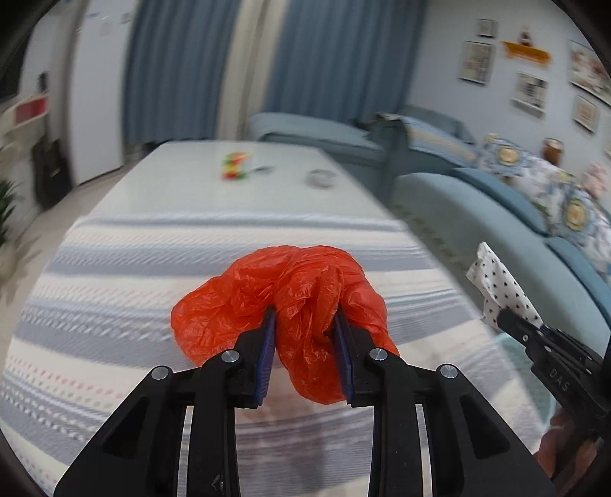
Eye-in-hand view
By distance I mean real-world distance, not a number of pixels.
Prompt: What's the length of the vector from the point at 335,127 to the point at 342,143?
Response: 21.4in

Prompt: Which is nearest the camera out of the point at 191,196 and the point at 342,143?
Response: the point at 191,196

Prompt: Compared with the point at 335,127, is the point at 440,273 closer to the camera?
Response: yes

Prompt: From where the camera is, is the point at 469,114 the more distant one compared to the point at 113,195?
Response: yes

